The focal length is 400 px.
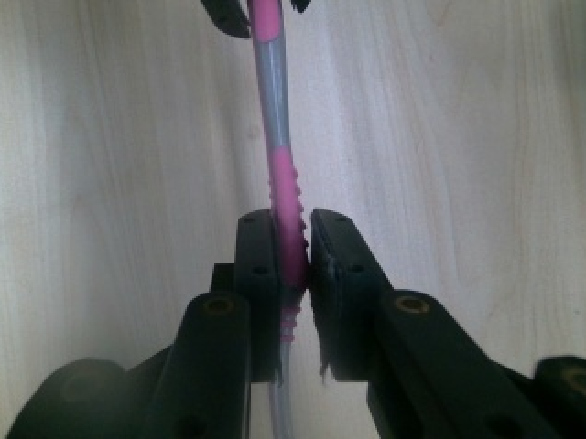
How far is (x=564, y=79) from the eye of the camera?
0.184 meters

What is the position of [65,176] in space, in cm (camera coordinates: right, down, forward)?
(-10.2, -1.9, 16.8)

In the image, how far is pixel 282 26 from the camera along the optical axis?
0.089 m

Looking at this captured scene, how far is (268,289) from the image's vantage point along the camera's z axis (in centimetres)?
7.7

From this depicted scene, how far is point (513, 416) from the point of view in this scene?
50 millimetres

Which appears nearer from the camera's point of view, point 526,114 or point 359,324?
point 359,324

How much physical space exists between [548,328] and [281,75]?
0.559 ft

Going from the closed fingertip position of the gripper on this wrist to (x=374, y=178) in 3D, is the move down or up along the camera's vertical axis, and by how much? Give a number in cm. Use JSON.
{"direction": "up", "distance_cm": 2.7}

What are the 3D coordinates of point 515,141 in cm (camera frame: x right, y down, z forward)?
(9.7, -3.4, 18.3)

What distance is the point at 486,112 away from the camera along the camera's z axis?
18.2cm

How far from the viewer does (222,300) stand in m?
0.073

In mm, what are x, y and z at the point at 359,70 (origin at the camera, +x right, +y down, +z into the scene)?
(29, -66, 178)

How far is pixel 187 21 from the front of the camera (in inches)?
6.77

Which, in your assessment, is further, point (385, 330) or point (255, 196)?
point (255, 196)

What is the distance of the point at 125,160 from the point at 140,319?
71 millimetres

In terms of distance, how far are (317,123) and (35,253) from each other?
5.46 inches

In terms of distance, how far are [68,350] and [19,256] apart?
48 millimetres

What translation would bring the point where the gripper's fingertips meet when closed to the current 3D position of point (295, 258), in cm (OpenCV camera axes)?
(0.2, 0.1, -1.7)

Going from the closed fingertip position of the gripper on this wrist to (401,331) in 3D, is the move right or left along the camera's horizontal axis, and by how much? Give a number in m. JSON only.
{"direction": "right", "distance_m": 0.019}

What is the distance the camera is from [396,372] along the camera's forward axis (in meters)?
0.065

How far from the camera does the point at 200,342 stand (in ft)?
0.202

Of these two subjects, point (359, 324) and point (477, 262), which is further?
point (477, 262)

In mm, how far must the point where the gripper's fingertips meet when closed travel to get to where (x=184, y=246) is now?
76

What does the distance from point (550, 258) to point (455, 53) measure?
3.92 inches

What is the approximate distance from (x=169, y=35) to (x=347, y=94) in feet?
0.272
